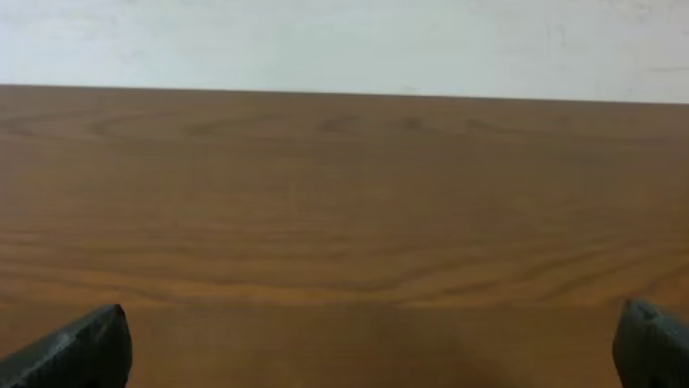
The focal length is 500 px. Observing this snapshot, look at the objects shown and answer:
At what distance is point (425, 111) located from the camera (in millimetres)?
577

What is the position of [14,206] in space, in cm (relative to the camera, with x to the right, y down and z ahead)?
(-26.4, 0.9, 40.7)

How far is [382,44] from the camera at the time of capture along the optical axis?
0.578m

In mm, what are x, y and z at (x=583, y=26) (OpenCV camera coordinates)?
(288, -201, 567)

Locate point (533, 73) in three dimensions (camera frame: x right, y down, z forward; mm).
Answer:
(237, -151, 599)

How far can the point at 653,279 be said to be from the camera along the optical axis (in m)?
0.356

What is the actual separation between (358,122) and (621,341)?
0.469 m

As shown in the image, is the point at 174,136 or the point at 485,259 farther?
the point at 174,136

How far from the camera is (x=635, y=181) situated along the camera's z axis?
463mm

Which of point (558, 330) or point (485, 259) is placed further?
point (485, 259)

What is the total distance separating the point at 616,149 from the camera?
0.518m

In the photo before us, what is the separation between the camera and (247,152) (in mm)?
488

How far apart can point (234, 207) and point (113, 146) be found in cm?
16.4

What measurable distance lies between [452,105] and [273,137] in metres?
0.225

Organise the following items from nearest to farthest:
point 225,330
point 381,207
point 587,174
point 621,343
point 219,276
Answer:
point 621,343, point 225,330, point 219,276, point 381,207, point 587,174

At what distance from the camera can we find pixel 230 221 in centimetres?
39.9

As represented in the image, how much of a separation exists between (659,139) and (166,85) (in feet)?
1.920

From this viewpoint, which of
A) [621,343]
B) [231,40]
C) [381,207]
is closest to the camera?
[621,343]

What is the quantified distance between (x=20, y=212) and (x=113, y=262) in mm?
109

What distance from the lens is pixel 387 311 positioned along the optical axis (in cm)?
32.6

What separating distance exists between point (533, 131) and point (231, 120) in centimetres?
33.6

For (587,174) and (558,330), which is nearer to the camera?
(558,330)

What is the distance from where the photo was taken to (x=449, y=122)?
55.6cm
